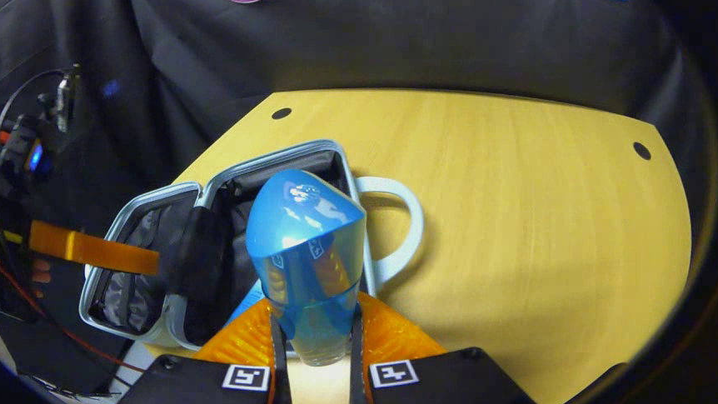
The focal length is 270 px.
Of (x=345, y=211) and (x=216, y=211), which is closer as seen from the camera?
(x=345, y=211)

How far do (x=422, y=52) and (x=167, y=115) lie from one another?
830 mm

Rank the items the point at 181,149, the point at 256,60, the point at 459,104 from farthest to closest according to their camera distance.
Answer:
the point at 181,149
the point at 256,60
the point at 459,104

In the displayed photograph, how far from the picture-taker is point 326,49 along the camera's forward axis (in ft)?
1.773

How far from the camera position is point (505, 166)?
1.258 ft

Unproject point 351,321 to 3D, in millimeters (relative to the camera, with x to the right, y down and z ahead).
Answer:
(-1, 62, 111)

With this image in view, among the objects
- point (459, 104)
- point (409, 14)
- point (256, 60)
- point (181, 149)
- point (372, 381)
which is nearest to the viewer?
point (372, 381)

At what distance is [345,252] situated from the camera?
81 millimetres

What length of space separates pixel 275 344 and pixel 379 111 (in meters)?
0.562

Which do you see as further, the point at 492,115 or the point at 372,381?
the point at 492,115

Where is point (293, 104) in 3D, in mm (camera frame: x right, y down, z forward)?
(-176, -308, 683)

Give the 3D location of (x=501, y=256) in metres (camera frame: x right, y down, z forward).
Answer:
(0.179, 0.079, 0.292)

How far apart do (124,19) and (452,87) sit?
3.040ft

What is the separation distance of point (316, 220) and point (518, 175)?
396 mm

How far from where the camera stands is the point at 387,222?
1.209 ft

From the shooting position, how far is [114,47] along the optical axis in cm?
34.7

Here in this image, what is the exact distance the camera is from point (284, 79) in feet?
2.169

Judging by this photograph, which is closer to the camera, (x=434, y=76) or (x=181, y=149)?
(x=434, y=76)

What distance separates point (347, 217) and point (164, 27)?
3.125ft

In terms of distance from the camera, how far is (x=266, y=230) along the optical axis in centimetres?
7.6

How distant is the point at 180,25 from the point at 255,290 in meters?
0.865

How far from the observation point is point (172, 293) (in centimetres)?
23.7

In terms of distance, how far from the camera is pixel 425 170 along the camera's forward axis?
1.370 feet
